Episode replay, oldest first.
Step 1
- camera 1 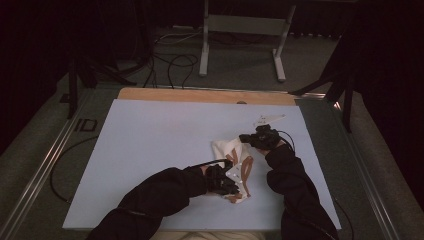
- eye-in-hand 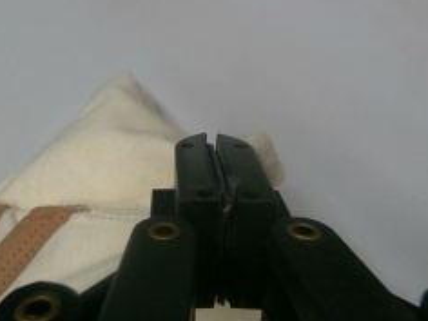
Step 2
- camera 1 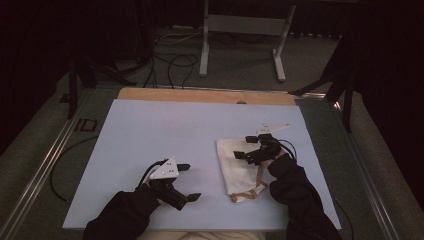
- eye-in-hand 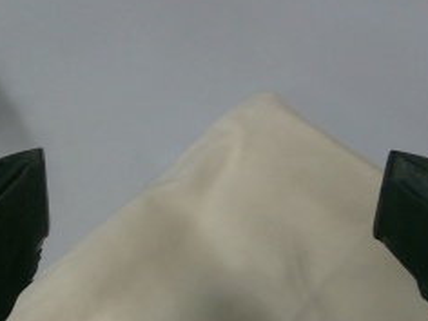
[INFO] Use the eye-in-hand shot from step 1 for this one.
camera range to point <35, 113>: 20.3 centimetres
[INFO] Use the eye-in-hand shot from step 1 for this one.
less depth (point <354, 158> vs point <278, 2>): point <354, 158>
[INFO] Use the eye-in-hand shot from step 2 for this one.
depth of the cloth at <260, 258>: 17.2 centimetres
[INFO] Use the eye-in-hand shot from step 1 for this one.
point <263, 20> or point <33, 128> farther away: point <263, 20>
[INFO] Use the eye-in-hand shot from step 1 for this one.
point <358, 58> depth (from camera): 22.2 centimetres
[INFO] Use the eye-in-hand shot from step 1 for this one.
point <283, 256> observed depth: 6.9 centimetres
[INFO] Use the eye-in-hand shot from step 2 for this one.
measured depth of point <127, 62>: 26.0 centimetres
